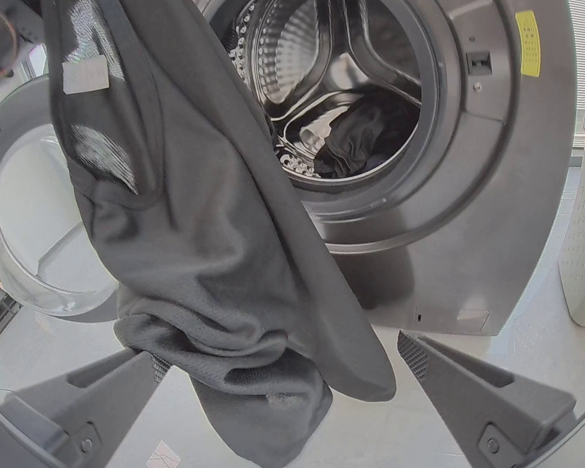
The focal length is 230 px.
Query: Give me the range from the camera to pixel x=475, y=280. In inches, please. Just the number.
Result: 10.9
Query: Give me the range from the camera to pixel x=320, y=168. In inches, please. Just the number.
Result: 17.6
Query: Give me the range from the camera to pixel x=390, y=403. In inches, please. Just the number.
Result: 13.6
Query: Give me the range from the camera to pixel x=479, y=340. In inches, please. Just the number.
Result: 14.0
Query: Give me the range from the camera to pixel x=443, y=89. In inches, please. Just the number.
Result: 6.4
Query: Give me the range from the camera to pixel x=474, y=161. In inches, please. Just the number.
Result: 7.4
